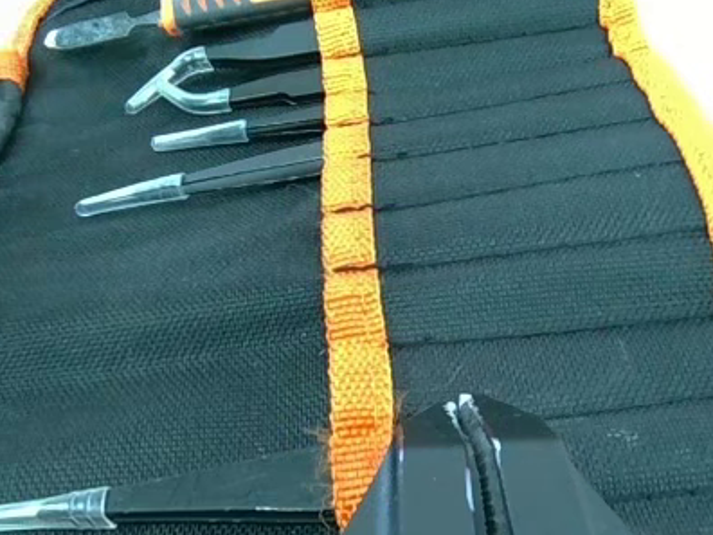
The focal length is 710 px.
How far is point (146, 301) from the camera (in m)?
0.136
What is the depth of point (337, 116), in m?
0.160
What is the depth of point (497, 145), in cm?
14.5
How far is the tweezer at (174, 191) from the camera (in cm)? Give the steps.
True size ~ 5.6 cm
Edges: (76, 214), (320, 158)
Size in pixels = sqrt((320 - 76)**2 + (214 - 158)**2) = 250 px
Depth = focal length * true size / size in pixels = 710 * 5.6 / 250 = 15.9 cm
